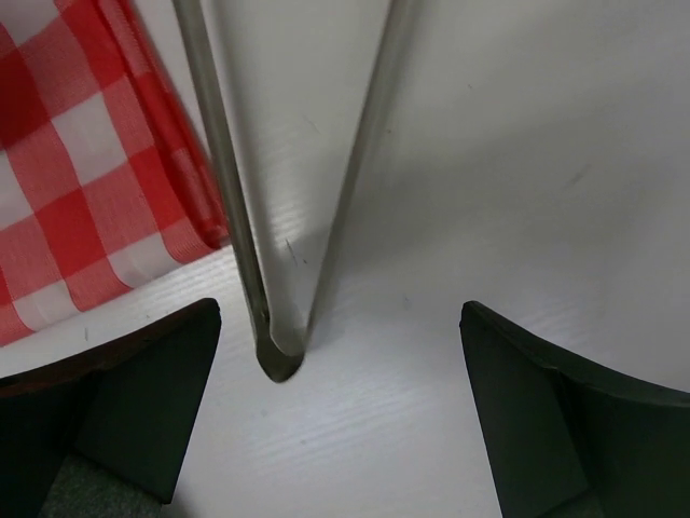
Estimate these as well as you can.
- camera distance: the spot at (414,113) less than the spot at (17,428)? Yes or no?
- no
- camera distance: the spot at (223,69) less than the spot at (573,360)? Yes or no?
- no
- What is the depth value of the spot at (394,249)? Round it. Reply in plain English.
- 18cm or so.
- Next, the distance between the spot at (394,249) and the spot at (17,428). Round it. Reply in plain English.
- Around 14cm, point to point.
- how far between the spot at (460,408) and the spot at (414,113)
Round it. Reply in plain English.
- Somewhere around 13cm.
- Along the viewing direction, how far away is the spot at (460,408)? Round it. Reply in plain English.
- I'd estimate 19cm.
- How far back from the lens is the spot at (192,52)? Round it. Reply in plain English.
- 17cm.
